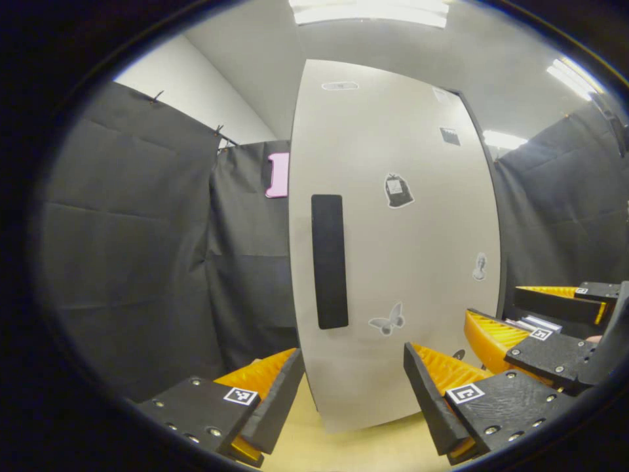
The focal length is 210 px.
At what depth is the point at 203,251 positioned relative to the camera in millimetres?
1016

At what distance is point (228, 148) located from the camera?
1.260 meters

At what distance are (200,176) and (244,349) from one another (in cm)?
111.6

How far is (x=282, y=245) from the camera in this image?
3.468ft

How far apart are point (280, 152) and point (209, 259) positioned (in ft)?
2.760

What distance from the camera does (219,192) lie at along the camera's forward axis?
1144mm

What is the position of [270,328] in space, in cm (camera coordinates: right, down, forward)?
(-23.5, 52.2, 94.6)

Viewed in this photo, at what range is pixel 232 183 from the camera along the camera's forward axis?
117.0 cm

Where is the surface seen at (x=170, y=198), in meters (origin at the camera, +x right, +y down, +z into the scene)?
(-0.737, -0.208, 0.857)

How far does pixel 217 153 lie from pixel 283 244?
868 millimetres

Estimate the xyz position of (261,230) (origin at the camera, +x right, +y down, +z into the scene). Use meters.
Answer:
(-0.280, -0.034, 1.084)

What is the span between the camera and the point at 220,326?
948 millimetres

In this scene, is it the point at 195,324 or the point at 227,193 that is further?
the point at 227,193

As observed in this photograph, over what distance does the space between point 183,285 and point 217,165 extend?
33.76 inches

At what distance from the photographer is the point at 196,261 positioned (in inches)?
37.70

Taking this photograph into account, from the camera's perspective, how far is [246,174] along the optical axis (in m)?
1.194

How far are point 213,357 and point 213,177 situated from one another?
3.797 ft

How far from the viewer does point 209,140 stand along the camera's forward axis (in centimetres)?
115.0

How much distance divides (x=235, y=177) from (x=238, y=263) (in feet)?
1.935
